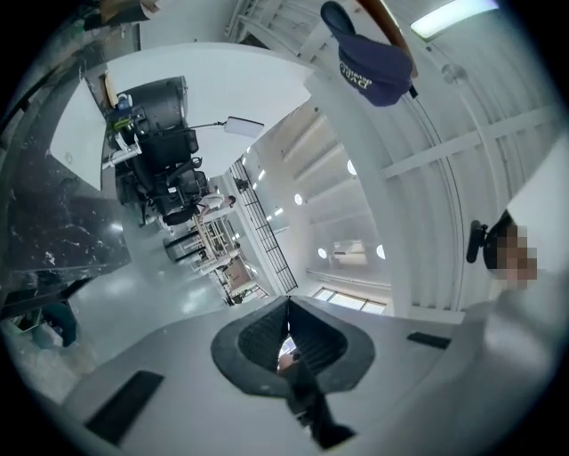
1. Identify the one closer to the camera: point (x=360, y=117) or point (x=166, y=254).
Looks like point (x=360, y=117).
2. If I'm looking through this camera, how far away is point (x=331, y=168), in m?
5.71 m or so.
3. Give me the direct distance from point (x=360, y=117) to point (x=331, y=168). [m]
I'd say 4.97 m.
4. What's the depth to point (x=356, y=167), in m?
Roughly 1.32 m.
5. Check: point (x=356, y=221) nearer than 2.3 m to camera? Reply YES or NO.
NO
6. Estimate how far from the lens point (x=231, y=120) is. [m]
That's 1.14 m.
